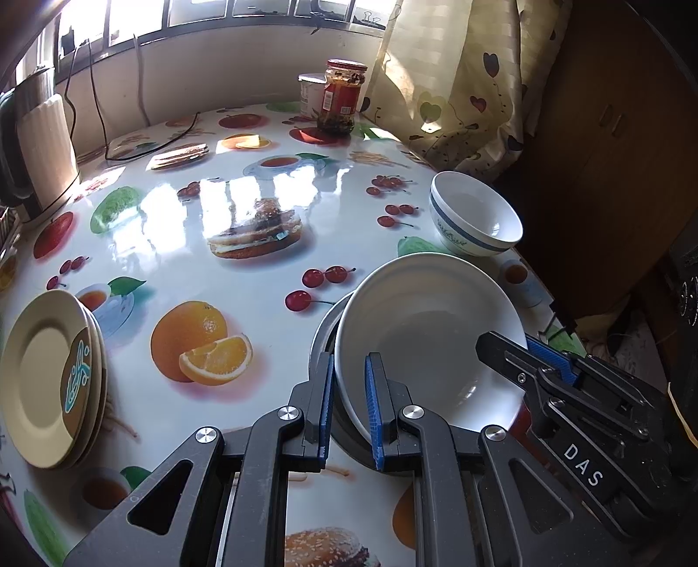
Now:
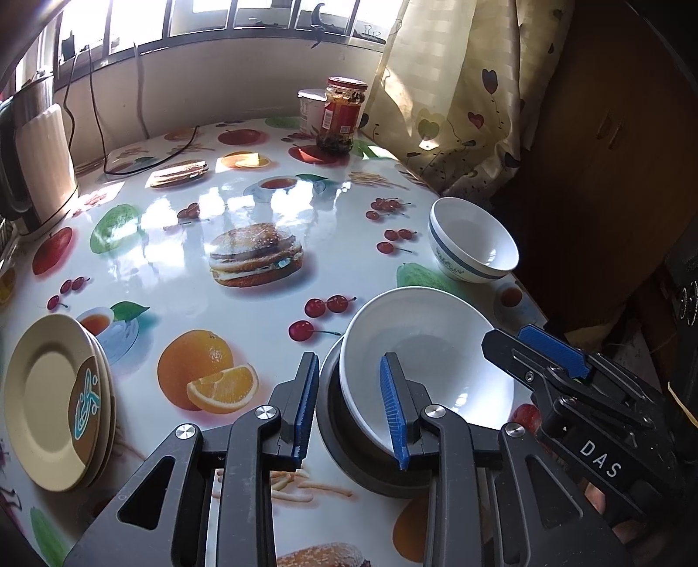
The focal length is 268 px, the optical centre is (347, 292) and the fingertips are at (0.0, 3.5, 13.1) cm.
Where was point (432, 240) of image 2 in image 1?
[433, 213]
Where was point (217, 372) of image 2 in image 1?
[210, 343]
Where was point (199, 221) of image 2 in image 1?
[198, 198]
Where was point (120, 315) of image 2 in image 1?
[116, 290]
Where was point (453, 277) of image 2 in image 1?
[456, 250]
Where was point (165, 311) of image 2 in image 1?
[162, 284]
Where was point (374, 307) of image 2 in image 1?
[374, 281]
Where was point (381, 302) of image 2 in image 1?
[381, 276]
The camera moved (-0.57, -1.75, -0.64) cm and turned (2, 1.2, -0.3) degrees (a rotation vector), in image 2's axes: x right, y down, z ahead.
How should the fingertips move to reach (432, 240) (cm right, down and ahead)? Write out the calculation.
Match in image 1: (433, 213)
Lens distortion: too large to triangulate
Depth by eye ~ 25.7 cm
Right of the camera ~ 8.6 cm
Down from the camera ~ -5.2 cm
From the fingertips = (right, down, depth) - fingertips = (8.6, -5.2, 25.7) - (0.0, 3.5, 13.1) = (8.6, -8.7, 12.6) cm
Is that point where the fingertips would close? no
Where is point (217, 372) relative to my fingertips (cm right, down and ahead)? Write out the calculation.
Match in image 1: (210, 343)
Lens distortion: too large to triangulate
Depth by eye ~ 17.5 cm
Right of the camera ~ -9.6 cm
Down from the camera ~ 5.9 cm
From the fingertips = (right, down, depth) - fingertips = (-9.6, 5.9, 17.5) - (0.0, 3.5, 13.1) = (-9.6, 2.4, 4.4) cm
Is that point where the fingertips would close? no
